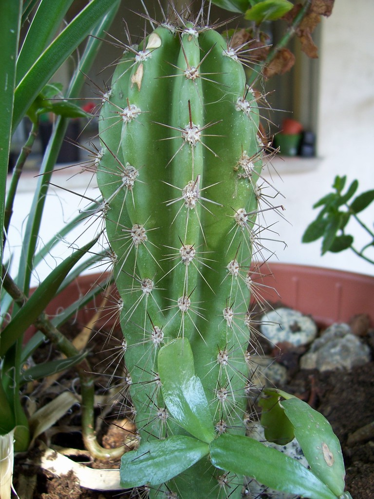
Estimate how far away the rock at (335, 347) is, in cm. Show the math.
Edge pixels: (301, 357), (370, 357)
Actual size ≈ 8.0 cm
Size in pixels = 370 − 301 = 69 px
Focal length ≈ 490 px
Distance from the camera = focal length × actual size ÷ size in pixels = 490 × 8.0 ÷ 69 = 56.8 cm
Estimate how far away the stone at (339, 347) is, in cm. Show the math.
Edge pixels: (301, 357), (370, 357)
Actual size ≈ 7.9 cm
Size in pixels = 370 − 301 = 69 px
Distance from the camera = focal length × actual size ÷ size in pixels = 490 × 7.9 ÷ 69 = 56.1 cm
